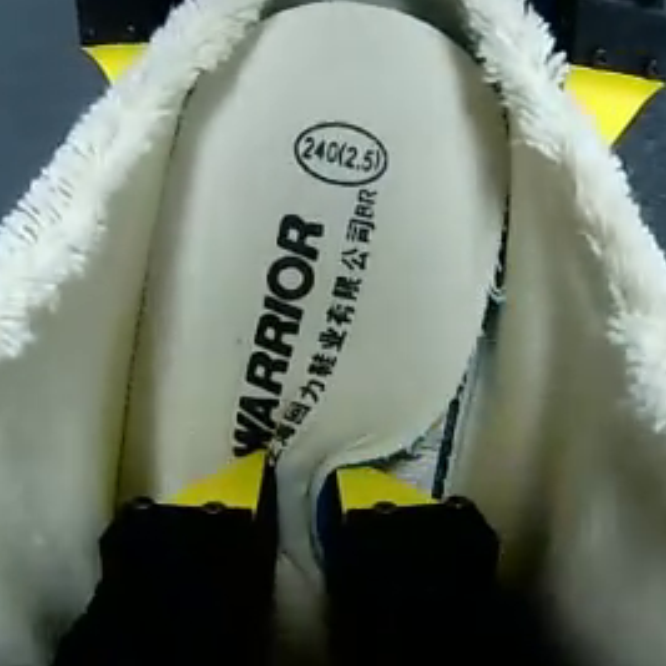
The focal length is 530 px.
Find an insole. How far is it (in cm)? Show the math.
Pixel: (328, 243)
Endpoints: (154, 244), (483, 315)
Span in the image = √((483 - 154)² + (315 - 244)²) = 337 px
True span ≈ 6.4 cm
Distance = focal length · true span / span in the image = 530 · 6.4 / 337 = 10.1 cm
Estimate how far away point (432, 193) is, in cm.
9.6
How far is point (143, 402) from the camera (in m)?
0.099
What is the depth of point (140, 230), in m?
0.097
